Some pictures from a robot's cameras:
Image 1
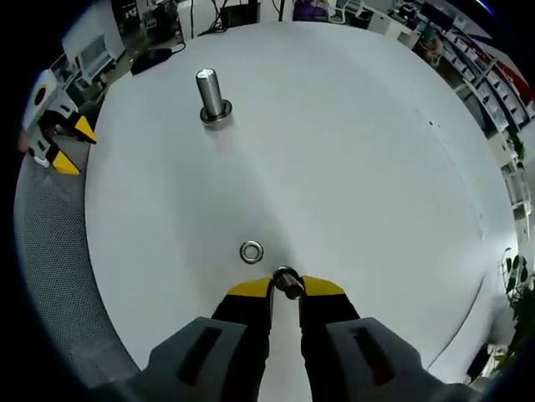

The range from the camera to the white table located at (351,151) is 17.8 centimetres.
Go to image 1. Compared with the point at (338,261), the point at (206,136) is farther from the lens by 3.0 centimetres.
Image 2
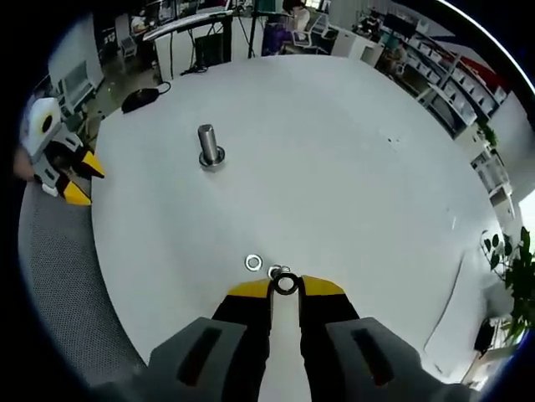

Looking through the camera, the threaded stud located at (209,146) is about 19.7 centimetres away.
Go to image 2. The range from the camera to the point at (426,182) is 29.6 centimetres.
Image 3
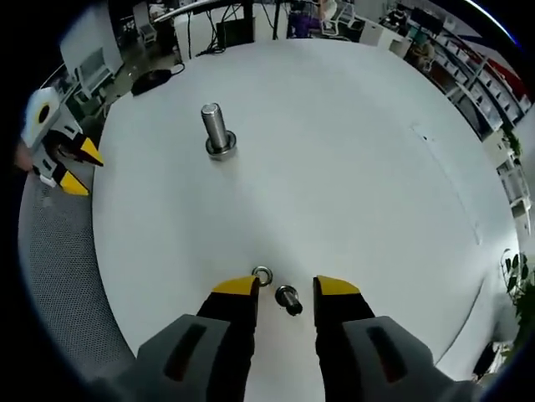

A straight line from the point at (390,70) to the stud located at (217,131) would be 59.9 centimetres long.
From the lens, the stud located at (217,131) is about 16.0 centimetres away.
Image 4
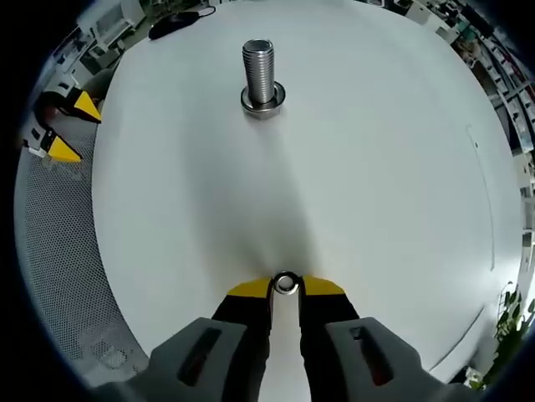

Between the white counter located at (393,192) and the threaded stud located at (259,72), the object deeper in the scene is the white counter.
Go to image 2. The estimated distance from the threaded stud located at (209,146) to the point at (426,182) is 43.6 centimetres.
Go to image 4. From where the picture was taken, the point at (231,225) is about 12.9 centimetres away.
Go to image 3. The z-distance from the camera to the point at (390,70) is 37.3 centimetres.
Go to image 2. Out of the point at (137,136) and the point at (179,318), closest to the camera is the point at (179,318).
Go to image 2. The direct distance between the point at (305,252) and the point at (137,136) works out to 36.4 centimetres.
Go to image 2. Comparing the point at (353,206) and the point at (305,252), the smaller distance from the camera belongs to the point at (305,252).
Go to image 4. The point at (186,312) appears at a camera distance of 11.8 centimetres.
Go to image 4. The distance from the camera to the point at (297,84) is 14.6 centimetres.
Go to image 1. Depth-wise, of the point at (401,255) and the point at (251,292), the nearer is the point at (251,292).
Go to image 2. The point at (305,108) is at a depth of 32.8 centimetres.
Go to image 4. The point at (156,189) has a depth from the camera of 13.2 centimetres.
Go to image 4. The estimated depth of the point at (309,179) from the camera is 13.4 centimetres.
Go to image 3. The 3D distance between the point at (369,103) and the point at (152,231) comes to 39.6 centimetres.
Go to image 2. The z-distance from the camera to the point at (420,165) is 31.7 centimetres.
